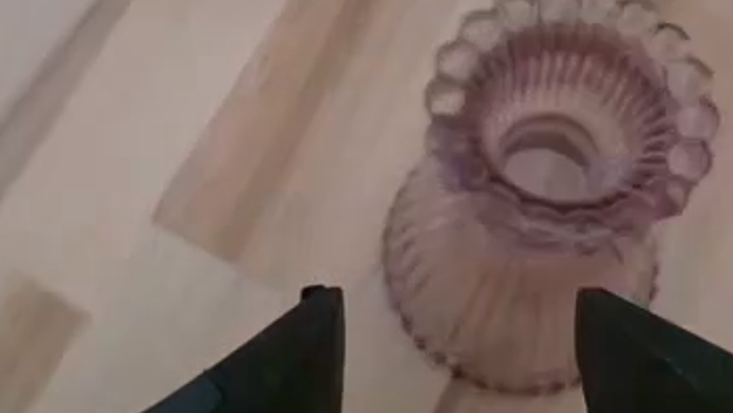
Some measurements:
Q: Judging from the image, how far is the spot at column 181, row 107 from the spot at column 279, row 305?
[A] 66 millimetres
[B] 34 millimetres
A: A
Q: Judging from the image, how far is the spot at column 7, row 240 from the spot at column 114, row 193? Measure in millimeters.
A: 32 millimetres
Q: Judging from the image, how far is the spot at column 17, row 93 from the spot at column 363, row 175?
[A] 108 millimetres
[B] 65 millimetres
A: A
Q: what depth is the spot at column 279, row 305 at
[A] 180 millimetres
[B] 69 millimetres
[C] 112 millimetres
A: A
